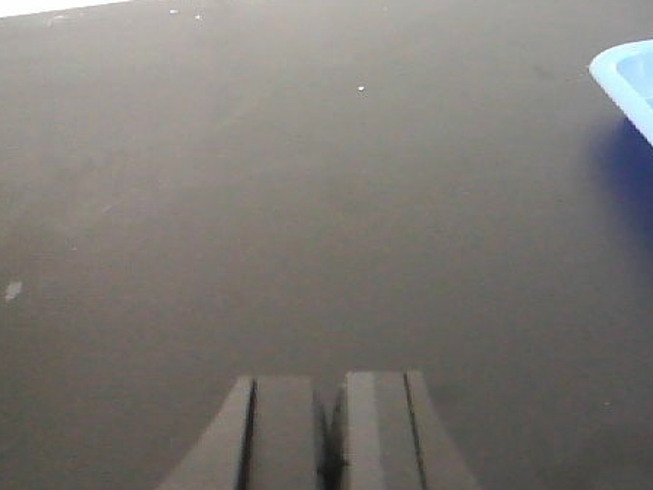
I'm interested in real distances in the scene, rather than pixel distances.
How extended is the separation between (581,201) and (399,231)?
9.4 centimetres

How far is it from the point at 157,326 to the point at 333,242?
9.8 cm

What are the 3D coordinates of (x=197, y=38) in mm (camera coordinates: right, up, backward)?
(-117, 187, -651)

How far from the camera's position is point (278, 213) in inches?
15.75

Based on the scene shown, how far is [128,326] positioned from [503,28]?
1.304 ft

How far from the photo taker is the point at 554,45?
0.54m

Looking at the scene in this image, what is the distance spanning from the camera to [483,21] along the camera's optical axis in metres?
0.59

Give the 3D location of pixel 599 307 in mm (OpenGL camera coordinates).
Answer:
(116, -27, -305)

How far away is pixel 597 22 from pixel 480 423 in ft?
1.34

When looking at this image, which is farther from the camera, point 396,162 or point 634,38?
point 634,38

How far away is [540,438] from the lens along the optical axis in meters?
0.26

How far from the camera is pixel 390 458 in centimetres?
8.9

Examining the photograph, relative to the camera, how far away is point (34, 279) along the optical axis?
0.38 meters

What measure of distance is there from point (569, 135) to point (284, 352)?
225 mm

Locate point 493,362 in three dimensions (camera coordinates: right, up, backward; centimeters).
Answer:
(6.7, -4.7, -28.8)

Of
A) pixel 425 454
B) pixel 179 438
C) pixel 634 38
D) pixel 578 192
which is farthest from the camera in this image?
pixel 634 38

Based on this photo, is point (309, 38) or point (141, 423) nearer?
point (141, 423)

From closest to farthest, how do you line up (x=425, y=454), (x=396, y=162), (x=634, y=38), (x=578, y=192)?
(x=425, y=454), (x=578, y=192), (x=396, y=162), (x=634, y=38)

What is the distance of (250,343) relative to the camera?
31.7cm

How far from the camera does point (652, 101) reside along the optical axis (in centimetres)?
43.4

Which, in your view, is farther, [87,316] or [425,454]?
[87,316]

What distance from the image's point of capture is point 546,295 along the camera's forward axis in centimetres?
31.5
